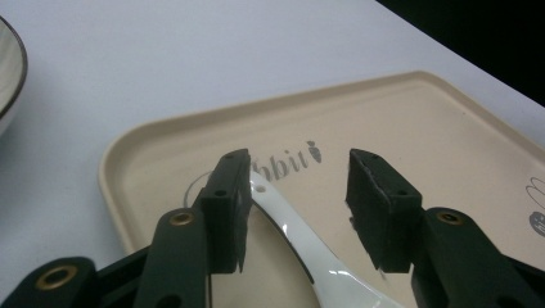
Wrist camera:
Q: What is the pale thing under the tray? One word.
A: Table
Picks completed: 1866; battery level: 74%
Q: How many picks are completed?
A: 1866 picks
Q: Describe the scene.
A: A dark two-fingered gripper reaches over a beige tray that has grey lettering and small drawings on it. A glossy white utensil with a hole in its handle lies on the tray. The tray rests on a pale surface, with the edge of a rounded dish at the left.
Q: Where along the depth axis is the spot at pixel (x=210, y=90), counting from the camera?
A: The distance between the lens and the spot at pixel (x=210, y=90) is 20.7 cm.
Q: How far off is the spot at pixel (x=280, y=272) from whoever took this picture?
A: The range from the camera to the spot at pixel (x=280, y=272) is 12.9 cm.
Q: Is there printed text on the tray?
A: Yes, there is grey lettering printed on it.
